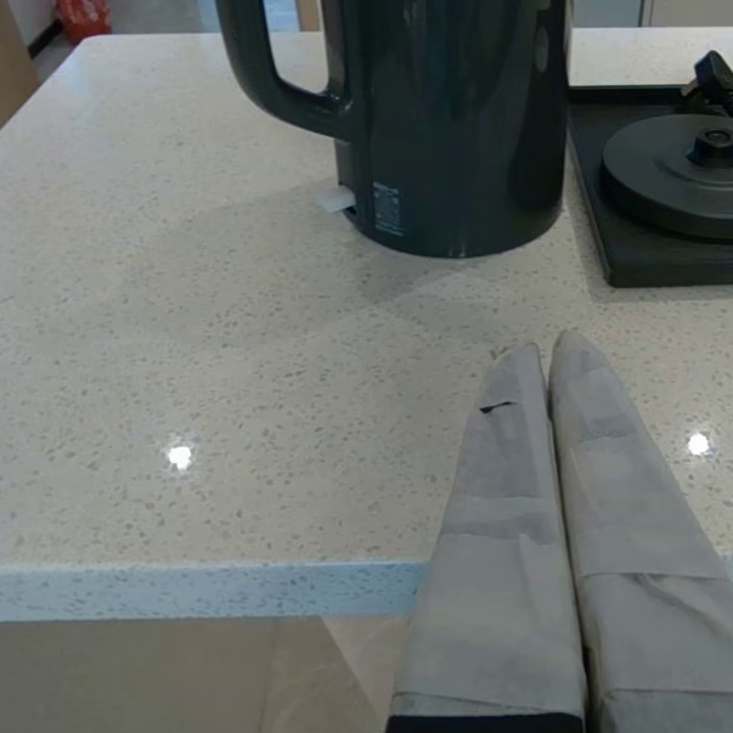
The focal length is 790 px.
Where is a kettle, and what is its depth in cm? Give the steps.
Location: (447, 97)
Edge pixels: (264, 111), (565, 111)
Size in the image = 565 − 264 = 301 px
Actual size ≈ 16.7 cm
Distance from the camera = focal length × actual size ÷ size in the image = 790 × 16.7 ÷ 301 = 43.8 cm
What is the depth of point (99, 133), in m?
0.580
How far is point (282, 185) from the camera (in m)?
0.526
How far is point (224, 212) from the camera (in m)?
0.503
